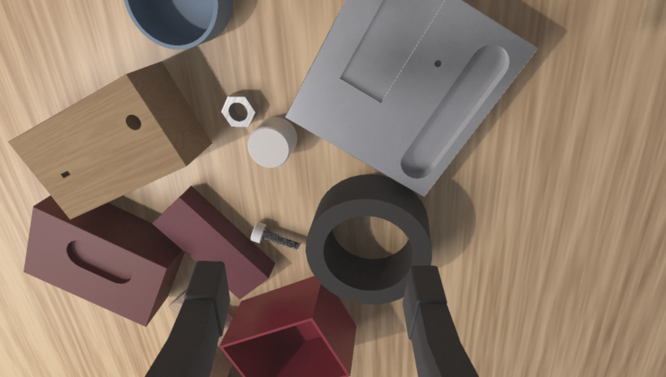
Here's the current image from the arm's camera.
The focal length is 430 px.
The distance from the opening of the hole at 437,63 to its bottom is 9mm.
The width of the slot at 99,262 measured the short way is 33mm.
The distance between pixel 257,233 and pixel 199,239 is 57mm.
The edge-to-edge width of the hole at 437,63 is 5mm.
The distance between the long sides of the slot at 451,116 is 26mm.
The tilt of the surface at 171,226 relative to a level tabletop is 0 deg.
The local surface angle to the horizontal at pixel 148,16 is 90 deg.
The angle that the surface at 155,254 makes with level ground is 90 deg.
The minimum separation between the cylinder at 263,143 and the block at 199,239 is 84mm.
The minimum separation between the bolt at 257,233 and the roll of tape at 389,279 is 16mm.
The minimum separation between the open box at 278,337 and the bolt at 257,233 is 38mm.
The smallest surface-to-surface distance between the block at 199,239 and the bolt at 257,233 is 10mm.
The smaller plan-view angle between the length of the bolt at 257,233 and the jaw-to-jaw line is 16 deg.
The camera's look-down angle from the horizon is 63 deg.
